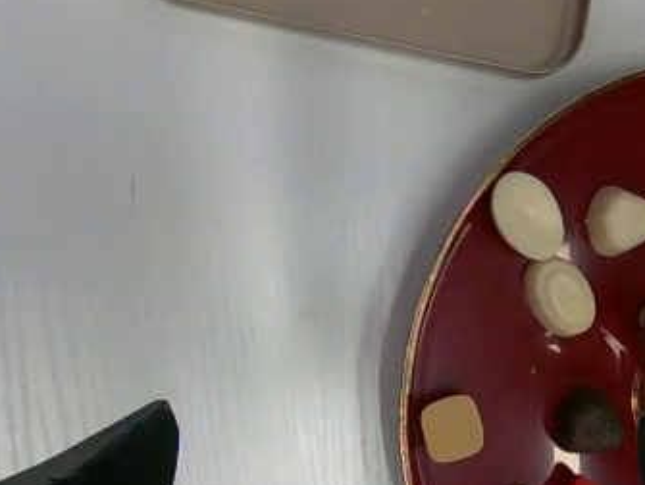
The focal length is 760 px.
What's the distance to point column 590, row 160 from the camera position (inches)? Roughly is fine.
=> 13 inches.
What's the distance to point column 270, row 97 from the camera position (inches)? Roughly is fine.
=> 12 inches.
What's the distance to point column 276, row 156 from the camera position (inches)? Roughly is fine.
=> 12 inches.
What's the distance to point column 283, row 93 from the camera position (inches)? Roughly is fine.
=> 12 inches.
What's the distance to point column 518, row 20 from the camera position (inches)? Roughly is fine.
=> 13 inches.
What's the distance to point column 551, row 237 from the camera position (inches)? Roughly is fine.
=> 12 inches.
